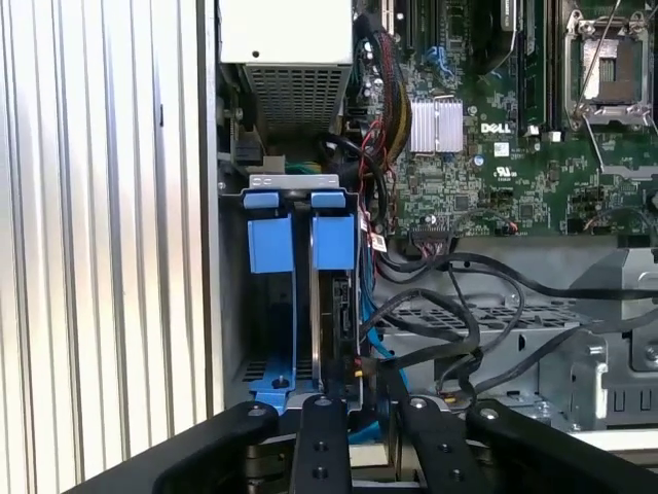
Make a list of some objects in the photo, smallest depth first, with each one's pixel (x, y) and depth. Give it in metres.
1. blue cable: [372, 432], 0.200 m
2. black cable: [343, 143], 0.264 m
3. black cable: [424, 330], 0.265 m
4. black cable: [467, 360], 0.266 m
5. blue cable: [442, 56], 0.329 m
6. black ram slot: [402, 24], 0.333 m
7. green motherboard: [561, 134], 0.336 m
8. silver heatsink: [437, 124], 0.337 m
9. black ram slot: [434, 24], 0.337 m
10. corrugated metal panel: [102, 343], 0.338 m
11. black ram slot: [520, 59], 0.340 m
12. black ram slot: [554, 43], 0.340 m
13. black cable: [381, 268], 0.354 m
14. black cable: [643, 217], 0.359 m

